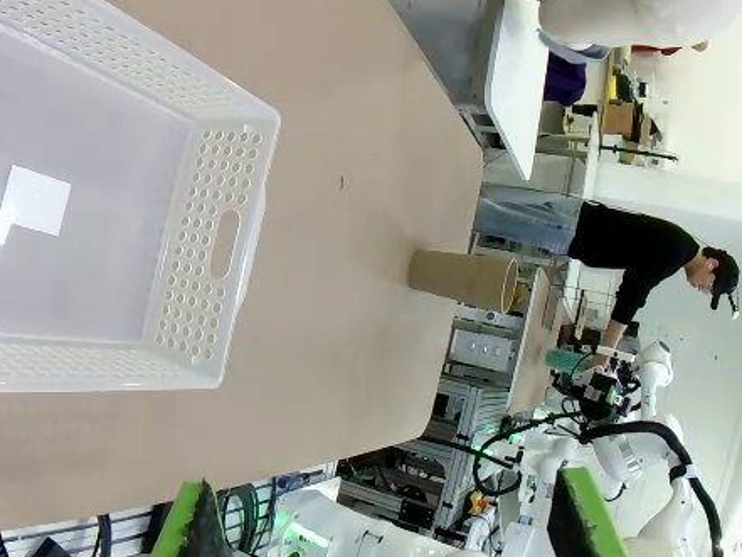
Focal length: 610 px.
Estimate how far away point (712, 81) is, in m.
3.27
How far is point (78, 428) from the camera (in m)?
0.41
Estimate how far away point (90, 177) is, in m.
0.38
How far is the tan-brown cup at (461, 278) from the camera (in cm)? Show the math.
Actual size ≈ 7.0 cm
Opposite edges: (457, 299), (466, 255)
Size in the image = √((466 - 457)² + (299 - 255)²) = 45 px
Distance = focal length · actual size / size in the image = 610 · 7.0 / 45 = 94.9 cm
